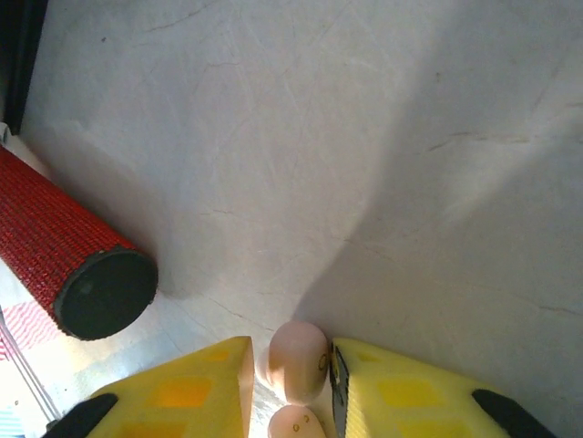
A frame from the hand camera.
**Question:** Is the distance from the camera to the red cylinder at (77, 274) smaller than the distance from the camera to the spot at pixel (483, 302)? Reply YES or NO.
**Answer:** NO

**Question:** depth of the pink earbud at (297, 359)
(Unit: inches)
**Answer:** 3.5 inches or so.

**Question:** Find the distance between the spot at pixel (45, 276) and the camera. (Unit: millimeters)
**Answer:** Maybe 128 millimeters.

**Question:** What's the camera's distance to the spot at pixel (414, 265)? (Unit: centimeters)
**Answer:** Around 7.3 centimeters.

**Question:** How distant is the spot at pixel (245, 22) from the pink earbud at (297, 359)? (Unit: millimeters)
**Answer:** It's about 84 millimeters.

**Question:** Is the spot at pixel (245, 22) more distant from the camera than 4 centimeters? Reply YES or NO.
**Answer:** YES

